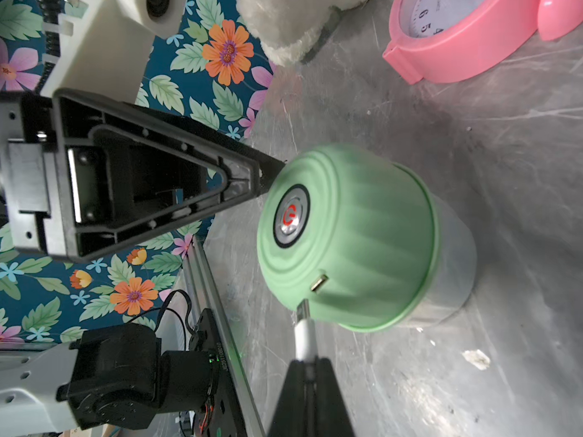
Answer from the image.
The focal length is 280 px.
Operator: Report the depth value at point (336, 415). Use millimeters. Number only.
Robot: 70
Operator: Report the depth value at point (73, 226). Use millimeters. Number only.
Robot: 120
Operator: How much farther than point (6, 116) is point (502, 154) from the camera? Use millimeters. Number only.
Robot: 51
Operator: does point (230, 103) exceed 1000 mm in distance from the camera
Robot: No
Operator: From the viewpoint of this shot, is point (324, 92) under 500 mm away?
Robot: Yes
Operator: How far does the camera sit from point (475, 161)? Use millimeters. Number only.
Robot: 179
